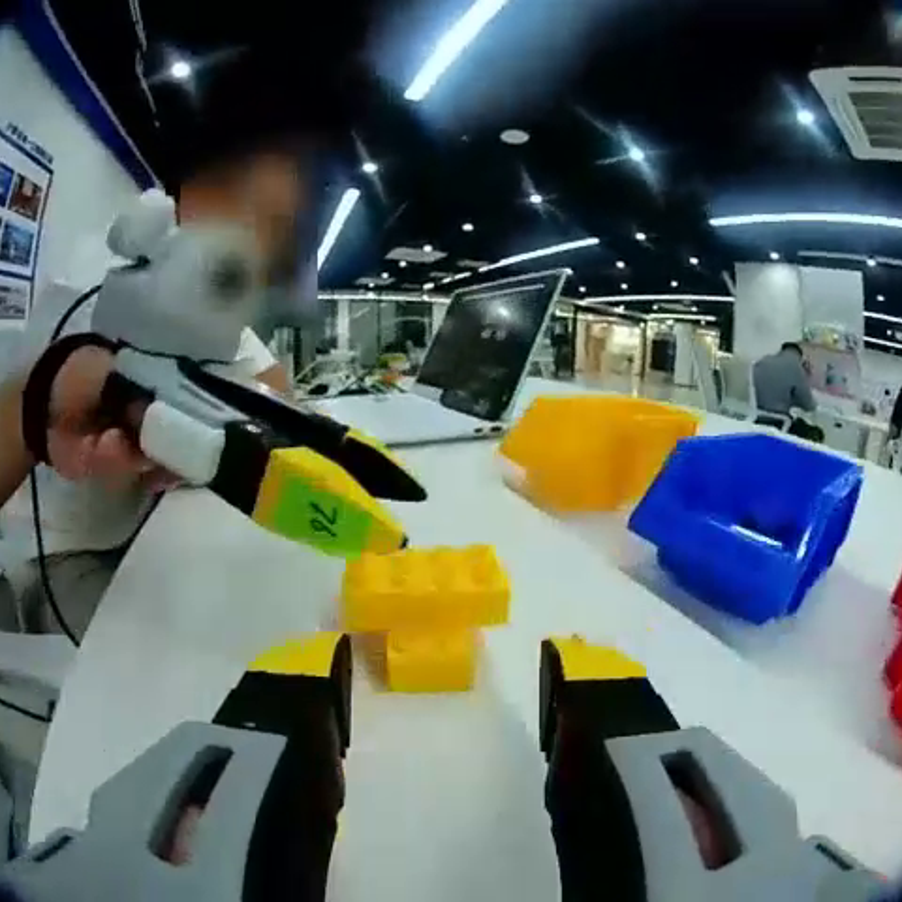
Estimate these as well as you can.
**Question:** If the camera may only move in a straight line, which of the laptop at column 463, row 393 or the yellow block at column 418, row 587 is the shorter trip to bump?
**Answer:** The yellow block.

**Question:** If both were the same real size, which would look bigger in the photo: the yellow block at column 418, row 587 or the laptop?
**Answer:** The yellow block.

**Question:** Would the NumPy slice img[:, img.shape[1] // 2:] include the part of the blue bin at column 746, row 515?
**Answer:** Yes.

